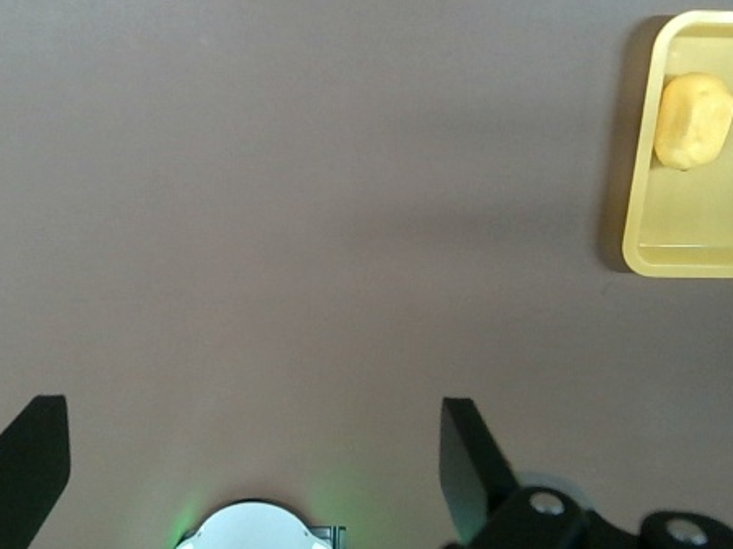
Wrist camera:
1. Roughly how long would you say the potato is?
9.0 centimeters
2. Distance of the potato from the lens?
57.9 centimeters
3. Estimate the distance from the camera to the tray.
65.2 centimeters
